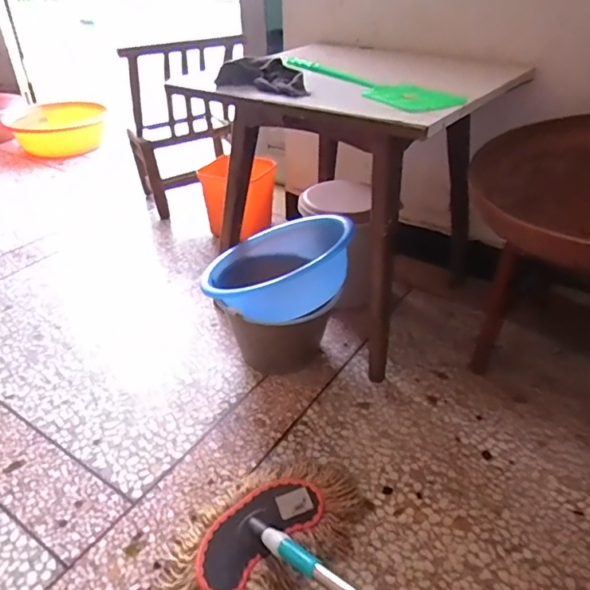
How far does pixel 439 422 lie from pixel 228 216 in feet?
2.389

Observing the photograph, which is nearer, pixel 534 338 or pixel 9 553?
pixel 9 553

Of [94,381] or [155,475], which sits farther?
[94,381]

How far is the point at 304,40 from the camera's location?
5.435 ft

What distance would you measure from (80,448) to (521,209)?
1.102 metres

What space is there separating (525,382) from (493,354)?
0.095 meters

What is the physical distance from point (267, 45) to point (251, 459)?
1.666 m

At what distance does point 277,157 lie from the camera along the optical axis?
215.9cm

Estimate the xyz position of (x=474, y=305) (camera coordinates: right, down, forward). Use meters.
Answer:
(0.503, 0.030, 1.435)

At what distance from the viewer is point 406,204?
1551 millimetres

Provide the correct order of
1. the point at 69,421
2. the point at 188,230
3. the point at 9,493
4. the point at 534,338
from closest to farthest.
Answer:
the point at 9,493, the point at 69,421, the point at 534,338, the point at 188,230

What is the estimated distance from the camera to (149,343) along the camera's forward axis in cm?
135.3

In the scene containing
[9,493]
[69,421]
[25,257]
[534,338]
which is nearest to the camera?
[9,493]

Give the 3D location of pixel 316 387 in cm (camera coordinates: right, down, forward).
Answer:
(5.1, 21.6, 119.0)

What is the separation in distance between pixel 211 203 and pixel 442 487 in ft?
4.089

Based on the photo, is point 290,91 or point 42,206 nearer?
point 290,91

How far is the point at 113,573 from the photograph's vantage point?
844 millimetres

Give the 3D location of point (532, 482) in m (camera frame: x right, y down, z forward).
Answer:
(0.453, 0.357, 0.976)

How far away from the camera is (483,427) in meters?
1.087

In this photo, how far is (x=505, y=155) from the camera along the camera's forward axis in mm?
1136

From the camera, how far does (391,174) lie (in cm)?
99.7

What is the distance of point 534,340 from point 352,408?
510 mm

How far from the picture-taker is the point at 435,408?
1132 millimetres
